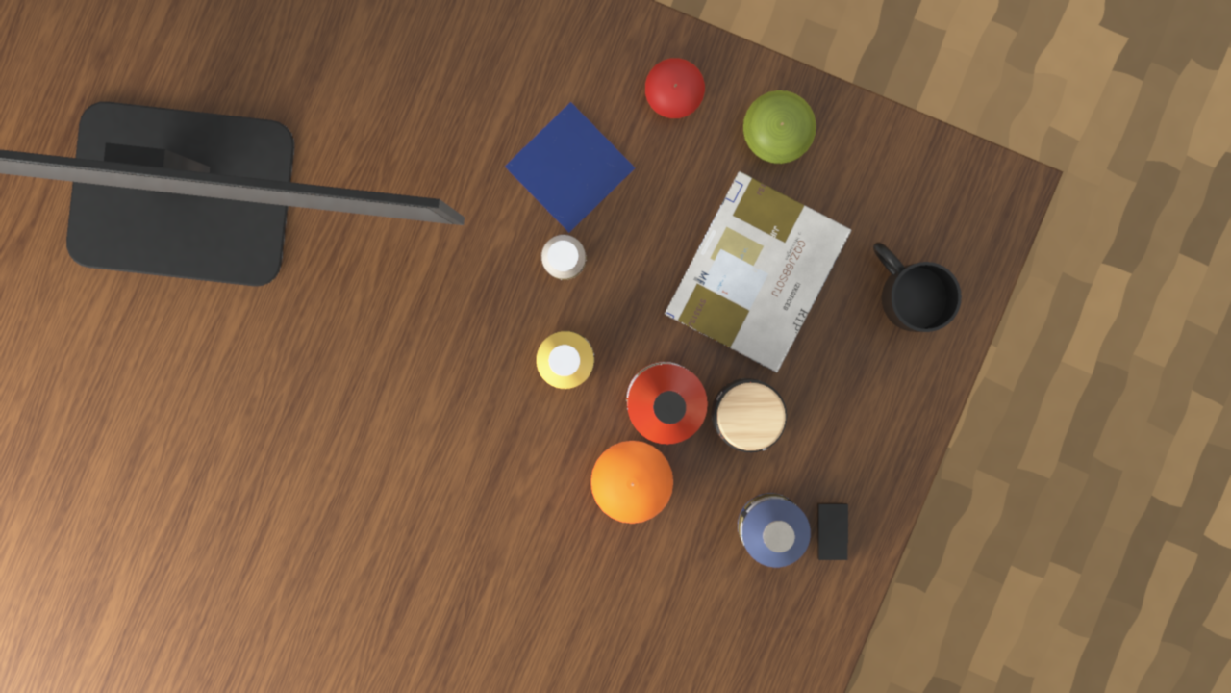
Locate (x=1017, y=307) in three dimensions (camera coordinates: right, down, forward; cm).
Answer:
(51.8, -5.0, 345.8)

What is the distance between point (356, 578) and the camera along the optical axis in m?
2.735

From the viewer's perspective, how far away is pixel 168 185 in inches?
93.40

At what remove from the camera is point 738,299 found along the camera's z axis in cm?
270.6

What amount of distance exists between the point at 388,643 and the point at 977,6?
124.8cm

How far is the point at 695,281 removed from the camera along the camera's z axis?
270.6 cm

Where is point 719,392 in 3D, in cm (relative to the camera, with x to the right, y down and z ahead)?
(10.5, 4.6, 270.2)

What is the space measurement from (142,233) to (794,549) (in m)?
0.734

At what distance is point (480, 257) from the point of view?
8.965 feet

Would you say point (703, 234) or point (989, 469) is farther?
point (989, 469)

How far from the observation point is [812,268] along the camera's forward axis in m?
2.706

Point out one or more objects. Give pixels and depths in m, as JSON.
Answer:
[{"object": "monitor", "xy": [189, 220], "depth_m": 2.722}, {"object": "bottle", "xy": [666, 402], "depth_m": 2.432}]

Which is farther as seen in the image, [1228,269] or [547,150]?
[1228,269]

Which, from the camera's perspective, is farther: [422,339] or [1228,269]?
[1228,269]

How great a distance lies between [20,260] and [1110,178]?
1.447 meters

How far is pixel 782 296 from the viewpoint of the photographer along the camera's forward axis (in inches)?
106.53

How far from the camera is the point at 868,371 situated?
2.733 metres

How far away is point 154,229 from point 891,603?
1.195 metres
